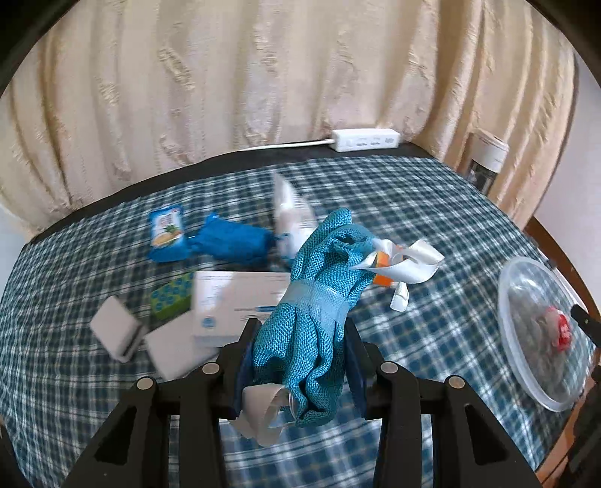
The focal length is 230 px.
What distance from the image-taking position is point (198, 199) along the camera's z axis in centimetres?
33.1

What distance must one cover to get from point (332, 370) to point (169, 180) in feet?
1.467

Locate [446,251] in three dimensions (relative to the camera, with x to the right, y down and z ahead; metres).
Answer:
(0.190, -0.017, 0.265)

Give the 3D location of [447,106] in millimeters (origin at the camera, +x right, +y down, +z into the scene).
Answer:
(361, -393, 390)

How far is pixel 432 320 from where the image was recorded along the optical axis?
20.4cm

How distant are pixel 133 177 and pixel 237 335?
0.442 m

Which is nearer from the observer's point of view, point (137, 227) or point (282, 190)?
point (282, 190)

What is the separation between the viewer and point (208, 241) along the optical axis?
0.795 ft

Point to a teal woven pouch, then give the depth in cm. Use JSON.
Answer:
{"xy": [311, 311], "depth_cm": 9.7}

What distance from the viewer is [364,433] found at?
5.49 inches

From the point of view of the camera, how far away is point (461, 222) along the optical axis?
0.309 m

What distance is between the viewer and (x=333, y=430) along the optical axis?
0.142 meters

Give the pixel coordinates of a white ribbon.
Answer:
[406, 262]

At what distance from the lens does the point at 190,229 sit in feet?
0.931

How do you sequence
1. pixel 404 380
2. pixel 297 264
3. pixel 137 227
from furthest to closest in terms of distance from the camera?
pixel 137 227 → pixel 297 264 → pixel 404 380

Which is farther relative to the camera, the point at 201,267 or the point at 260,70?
the point at 260,70

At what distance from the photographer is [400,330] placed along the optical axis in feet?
0.649

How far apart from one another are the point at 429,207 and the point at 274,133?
1.095ft

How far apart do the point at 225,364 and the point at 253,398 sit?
17 millimetres
